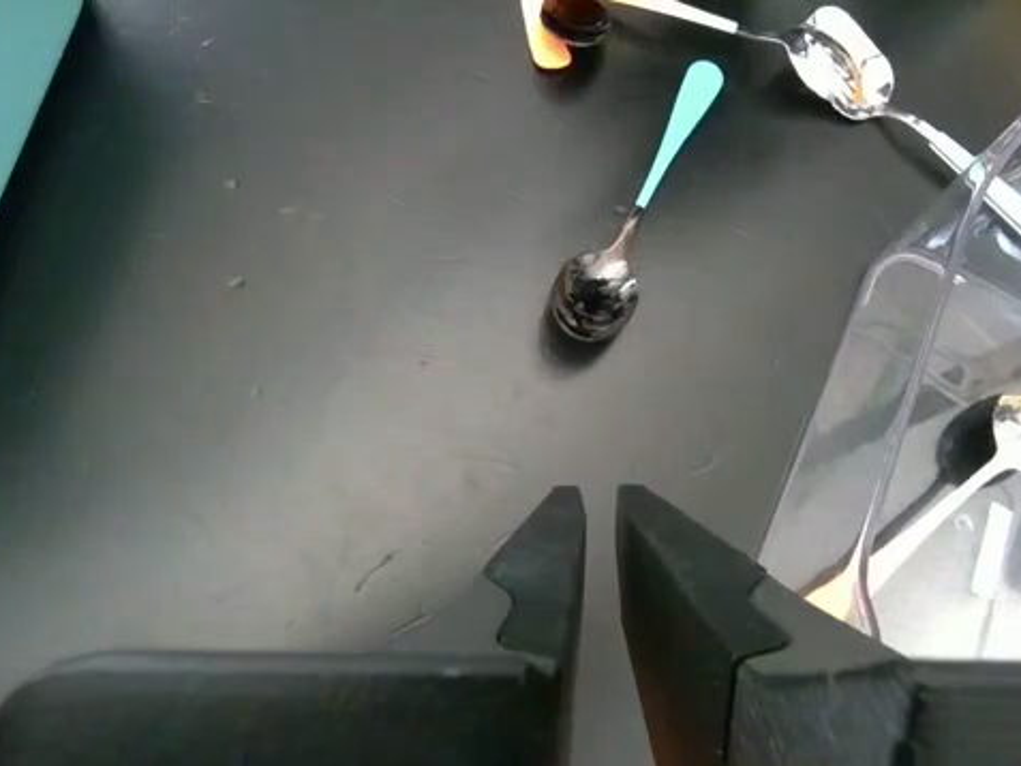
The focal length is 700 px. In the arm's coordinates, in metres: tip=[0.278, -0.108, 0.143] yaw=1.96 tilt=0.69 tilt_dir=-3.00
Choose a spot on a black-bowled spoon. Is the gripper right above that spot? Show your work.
Black-bowled spoon: at (621, 244)
Where the gripper would land: (476, 573)
Offset right in the image: about 0.058 m
Offset up in the image: about 0.136 m
Image right, in the arm's axes = (cos(yaw), sin(yaw)) = (cos(1.96), sin(1.96)) = (-0.379, 0.925)
Image up, in the arm's axes = (-sin(yaw), cos(yaw)) = (-0.925, -0.379)
Move = offset right * image right + offset up * image up = 0.058 * (-0.379, 0.925) + 0.136 * (-0.925, -0.379) = (-0.148, 0.002) m
Target = tip + move = (0.278, -0.108) + (-0.148, 0.002) = (0.130, -0.106) m
Distance to move = sqrt((-0.148)^2 + 0.002^2) = 0.148 m
Lined up (within 0.02 m)? 0.148 >= 0.02, so no
